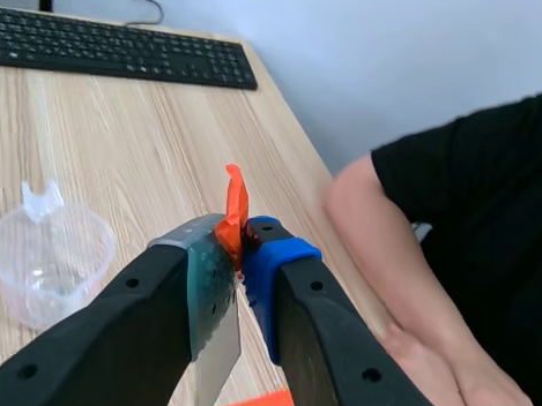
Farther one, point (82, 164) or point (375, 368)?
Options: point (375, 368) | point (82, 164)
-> point (82, 164)
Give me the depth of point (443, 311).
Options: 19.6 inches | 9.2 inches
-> 19.6 inches
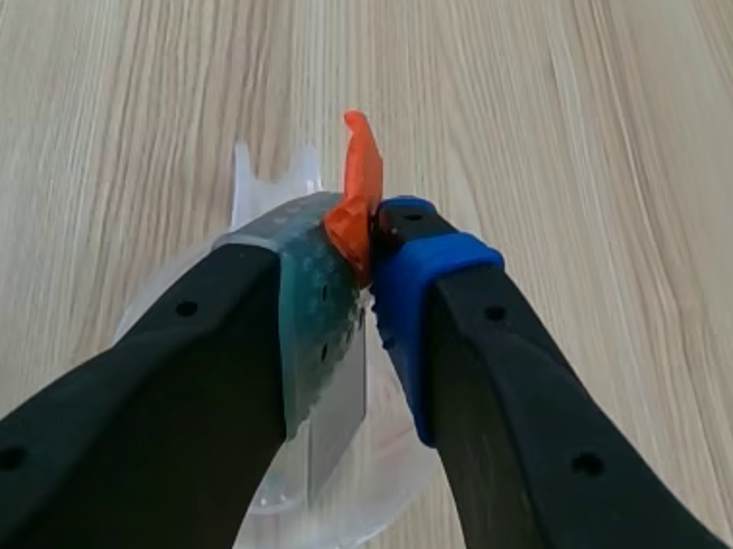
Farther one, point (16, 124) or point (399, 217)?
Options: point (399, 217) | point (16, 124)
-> point (16, 124)
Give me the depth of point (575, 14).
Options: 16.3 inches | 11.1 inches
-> 16.3 inches
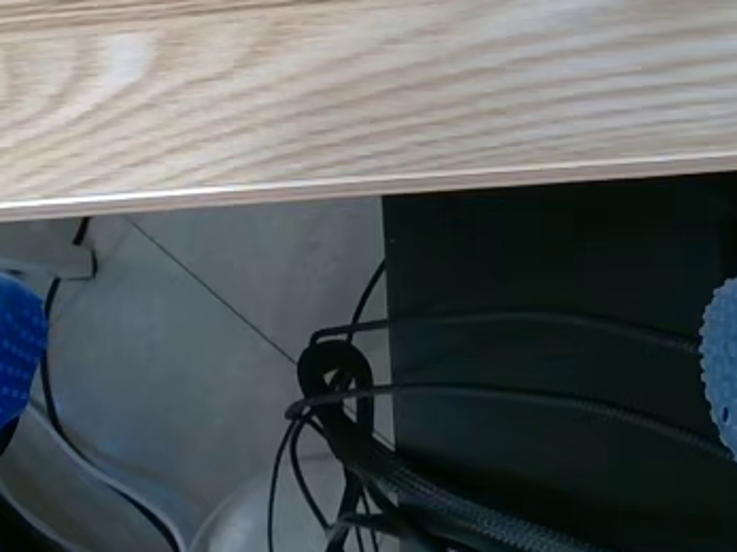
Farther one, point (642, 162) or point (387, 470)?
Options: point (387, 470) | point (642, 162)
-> point (387, 470)
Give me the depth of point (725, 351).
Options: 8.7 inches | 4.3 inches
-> 4.3 inches
